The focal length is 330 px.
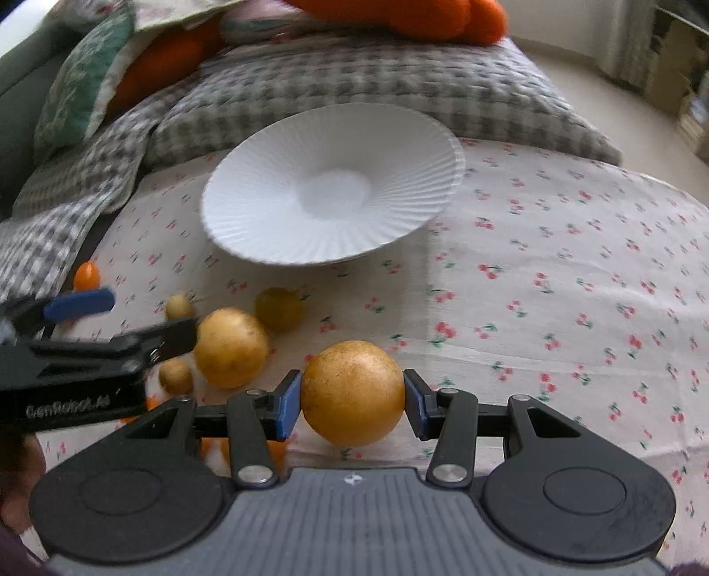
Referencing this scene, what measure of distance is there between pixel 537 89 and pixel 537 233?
19.0 centimetres

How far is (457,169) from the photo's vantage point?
214 mm

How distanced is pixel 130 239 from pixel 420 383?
13.93 inches

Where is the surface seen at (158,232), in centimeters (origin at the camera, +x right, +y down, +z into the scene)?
(-20.7, -7.3, 30.6)

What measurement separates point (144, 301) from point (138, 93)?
1.523 ft

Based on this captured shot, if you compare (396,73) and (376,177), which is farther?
(396,73)

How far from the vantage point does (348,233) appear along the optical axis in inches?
8.70

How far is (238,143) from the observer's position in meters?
0.351

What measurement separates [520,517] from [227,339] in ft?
0.579

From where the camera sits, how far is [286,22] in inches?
15.89

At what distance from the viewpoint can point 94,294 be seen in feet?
0.546

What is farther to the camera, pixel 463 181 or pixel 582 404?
pixel 463 181

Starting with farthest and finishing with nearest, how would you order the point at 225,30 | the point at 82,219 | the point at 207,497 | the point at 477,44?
the point at 225,30 > the point at 477,44 > the point at 82,219 > the point at 207,497

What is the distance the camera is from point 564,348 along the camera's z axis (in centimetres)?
18.3

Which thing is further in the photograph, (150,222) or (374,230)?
(150,222)

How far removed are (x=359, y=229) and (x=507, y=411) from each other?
16.5 centimetres

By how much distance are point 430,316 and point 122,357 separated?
0.572ft

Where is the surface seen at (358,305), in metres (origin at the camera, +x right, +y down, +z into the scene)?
(0.005, 0.003, 0.220)

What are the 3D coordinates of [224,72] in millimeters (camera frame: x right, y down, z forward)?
(-189, -340, 378)

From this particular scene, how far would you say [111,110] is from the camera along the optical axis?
393 millimetres

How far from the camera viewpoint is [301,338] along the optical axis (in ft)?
0.707

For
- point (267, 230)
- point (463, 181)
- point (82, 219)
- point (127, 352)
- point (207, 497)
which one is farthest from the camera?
point (82, 219)

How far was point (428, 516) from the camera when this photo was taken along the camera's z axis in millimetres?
46
